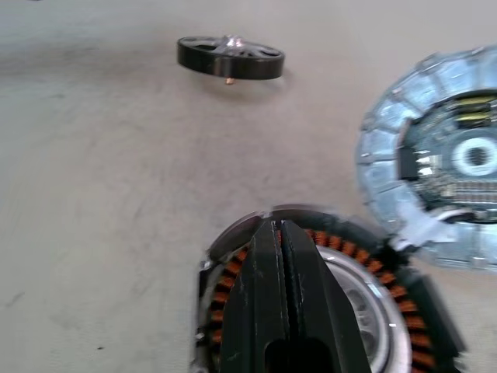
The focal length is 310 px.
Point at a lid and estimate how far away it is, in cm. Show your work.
Position in the image: (427, 155)
Opposite edges: (426, 58), (426, 259)
Span in pixels = 259 − 58 = 201 px
Actual span ≈ 6.9 cm
Depth = focal length × actual span / span in pixels = 310 × 6.9 / 201 = 10.6 cm
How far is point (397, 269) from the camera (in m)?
0.098
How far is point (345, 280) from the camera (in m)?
0.096
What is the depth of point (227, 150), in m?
0.186
